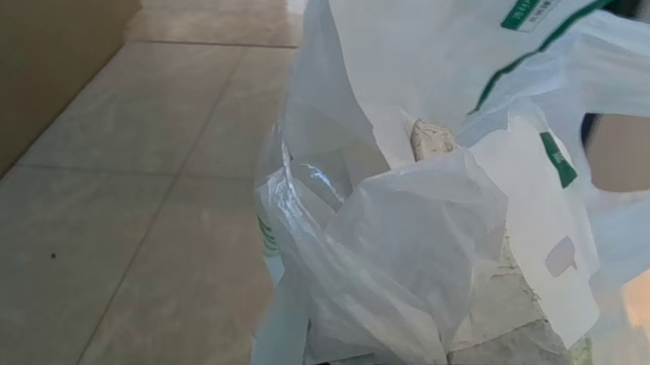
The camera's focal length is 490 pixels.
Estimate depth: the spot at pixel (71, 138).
1.31 meters
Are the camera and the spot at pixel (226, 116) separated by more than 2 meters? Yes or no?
no
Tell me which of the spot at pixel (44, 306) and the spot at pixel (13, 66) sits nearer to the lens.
the spot at pixel (44, 306)
